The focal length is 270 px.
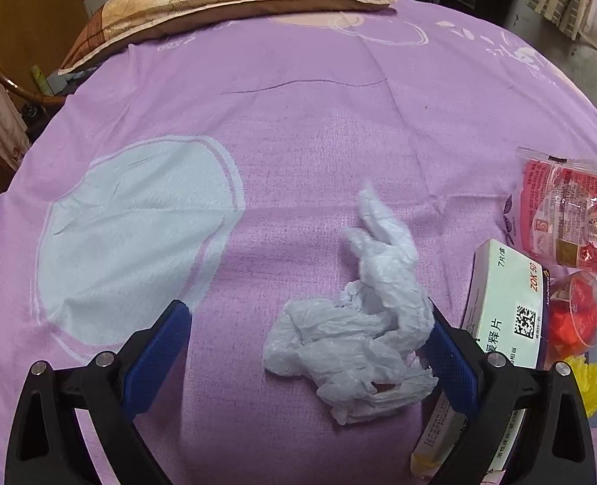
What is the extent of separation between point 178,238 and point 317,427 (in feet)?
0.36

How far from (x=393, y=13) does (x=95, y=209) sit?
1.770 feet

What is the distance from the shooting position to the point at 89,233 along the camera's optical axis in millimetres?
133

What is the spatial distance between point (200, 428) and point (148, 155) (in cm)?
17.1

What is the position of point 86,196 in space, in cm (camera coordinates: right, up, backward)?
(-15.0, 3.0, -14.8)

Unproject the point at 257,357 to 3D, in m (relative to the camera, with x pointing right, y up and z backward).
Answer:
(-0.017, -0.048, -0.106)

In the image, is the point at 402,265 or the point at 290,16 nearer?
the point at 402,265

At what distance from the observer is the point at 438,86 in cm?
20.7

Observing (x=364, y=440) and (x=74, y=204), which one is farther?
(x=74, y=204)

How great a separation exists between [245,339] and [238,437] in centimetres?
4.4

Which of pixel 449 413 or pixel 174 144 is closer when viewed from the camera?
pixel 449 413

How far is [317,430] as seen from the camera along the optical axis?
9.1 cm

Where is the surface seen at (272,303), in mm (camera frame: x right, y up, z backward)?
(-11, -27, -118)

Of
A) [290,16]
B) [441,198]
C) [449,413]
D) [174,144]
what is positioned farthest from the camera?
[290,16]

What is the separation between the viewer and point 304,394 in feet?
0.32

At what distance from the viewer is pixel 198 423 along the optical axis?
91mm

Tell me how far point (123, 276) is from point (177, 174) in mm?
72

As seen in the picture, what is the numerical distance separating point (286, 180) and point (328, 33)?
260 millimetres

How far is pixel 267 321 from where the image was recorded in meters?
0.11

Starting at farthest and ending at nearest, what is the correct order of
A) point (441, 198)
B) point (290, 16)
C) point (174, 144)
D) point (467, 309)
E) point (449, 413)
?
1. point (290, 16)
2. point (174, 144)
3. point (441, 198)
4. point (467, 309)
5. point (449, 413)

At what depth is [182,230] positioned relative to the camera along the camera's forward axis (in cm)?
13.4

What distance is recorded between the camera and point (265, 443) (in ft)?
0.29

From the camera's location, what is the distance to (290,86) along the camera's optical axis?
200 millimetres
